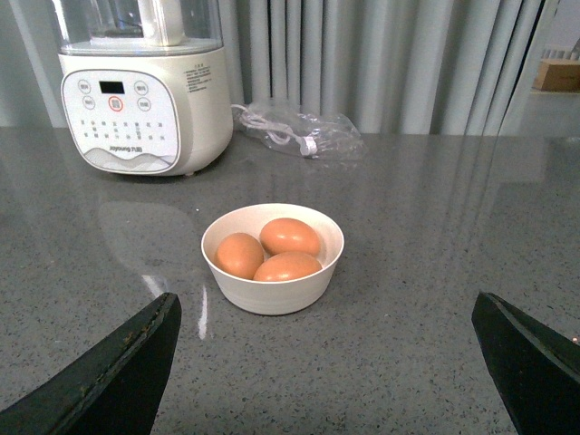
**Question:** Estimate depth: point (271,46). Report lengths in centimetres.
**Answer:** 65.3 centimeters

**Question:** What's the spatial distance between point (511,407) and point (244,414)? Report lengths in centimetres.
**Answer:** 17.6 centimeters

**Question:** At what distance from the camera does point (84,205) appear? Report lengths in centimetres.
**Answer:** 45.7 centimeters

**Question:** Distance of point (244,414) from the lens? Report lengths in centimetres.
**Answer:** 22.2 centimeters

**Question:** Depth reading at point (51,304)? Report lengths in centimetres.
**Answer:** 30.2 centimeters

